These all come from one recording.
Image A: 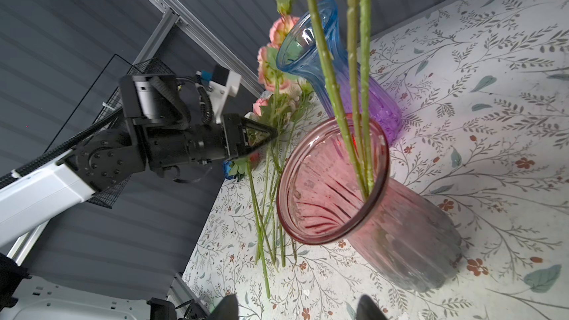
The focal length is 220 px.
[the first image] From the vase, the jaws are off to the left as seen in the photo.
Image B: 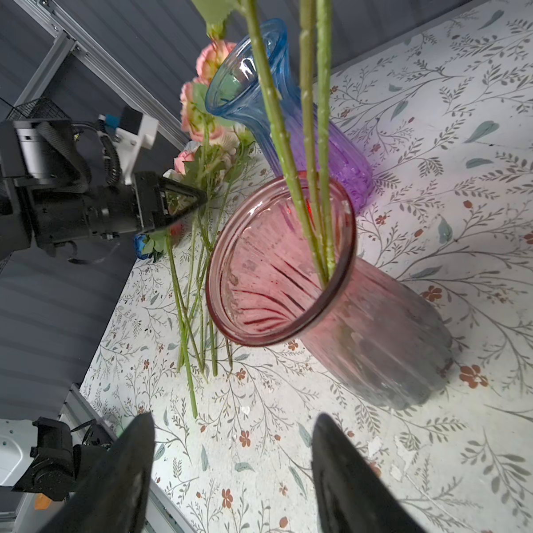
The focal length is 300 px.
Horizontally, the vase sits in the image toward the right.
